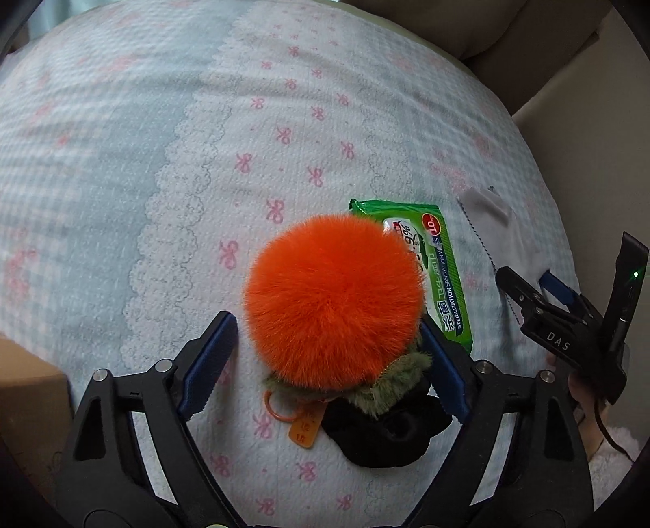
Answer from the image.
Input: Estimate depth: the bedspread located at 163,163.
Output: around 12.9 centimeters
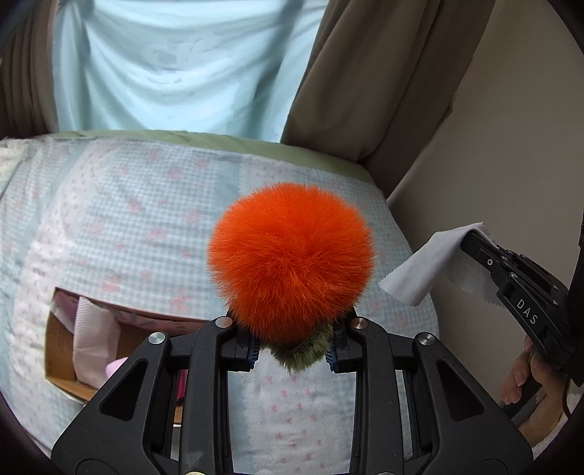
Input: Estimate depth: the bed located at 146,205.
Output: around 48.6 centimeters
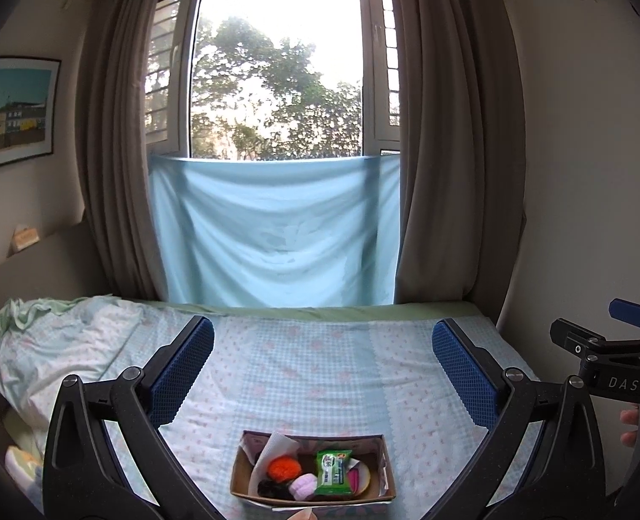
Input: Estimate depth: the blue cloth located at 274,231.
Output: around 121.8 centimeters
